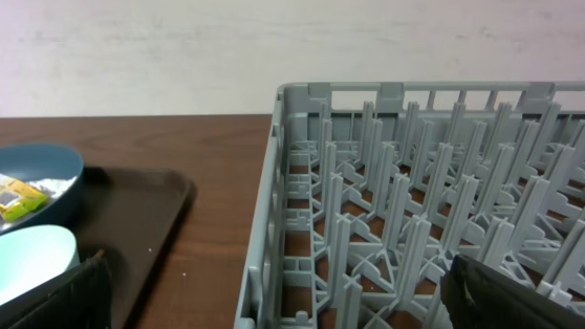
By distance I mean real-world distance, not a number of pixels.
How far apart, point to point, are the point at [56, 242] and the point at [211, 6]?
16in
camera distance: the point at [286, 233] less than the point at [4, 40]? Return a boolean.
true
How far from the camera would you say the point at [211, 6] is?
20in
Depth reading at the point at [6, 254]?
11in
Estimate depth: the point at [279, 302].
10in
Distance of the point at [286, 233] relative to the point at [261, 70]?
13in
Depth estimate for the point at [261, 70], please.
22in
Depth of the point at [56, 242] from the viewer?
11in
